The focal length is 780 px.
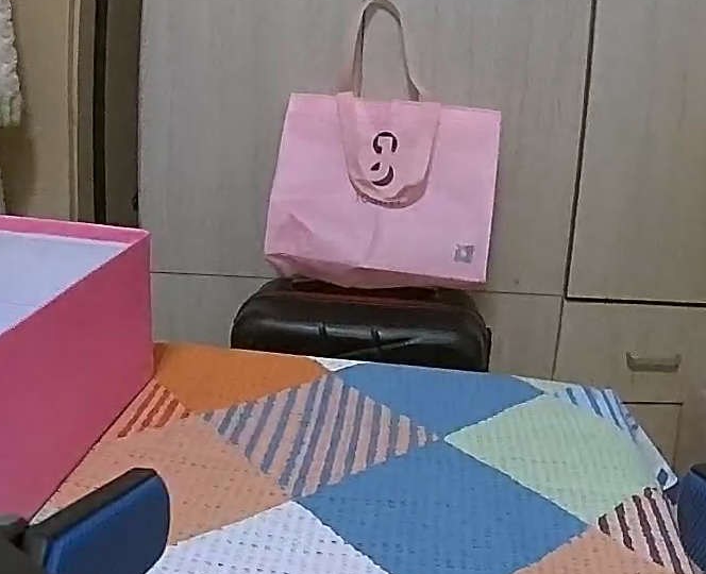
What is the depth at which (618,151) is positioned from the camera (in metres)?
1.177

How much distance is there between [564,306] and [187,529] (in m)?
0.972

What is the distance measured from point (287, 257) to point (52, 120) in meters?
0.561

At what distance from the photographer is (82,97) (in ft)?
4.350

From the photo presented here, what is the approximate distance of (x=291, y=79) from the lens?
3.852 feet

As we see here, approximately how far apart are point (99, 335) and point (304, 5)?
81.8 centimetres

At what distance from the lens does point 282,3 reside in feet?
3.740

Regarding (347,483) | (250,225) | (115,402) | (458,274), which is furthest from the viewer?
(250,225)

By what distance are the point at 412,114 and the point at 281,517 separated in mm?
797

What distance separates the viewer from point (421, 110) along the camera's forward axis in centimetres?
110.7

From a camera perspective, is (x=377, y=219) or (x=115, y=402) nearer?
(x=115, y=402)

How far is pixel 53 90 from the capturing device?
1.309 meters

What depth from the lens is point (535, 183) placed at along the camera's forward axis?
119.9cm

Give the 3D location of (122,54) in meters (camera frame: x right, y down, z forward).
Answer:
(-0.439, -0.436, 1.411)

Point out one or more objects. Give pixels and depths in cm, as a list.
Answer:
- box (7, 398): 35.8 cm

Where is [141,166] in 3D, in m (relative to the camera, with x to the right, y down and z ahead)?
(-0.339, -0.192, 1.229)

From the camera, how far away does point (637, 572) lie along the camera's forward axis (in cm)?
37.1

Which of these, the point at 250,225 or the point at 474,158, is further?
the point at 250,225
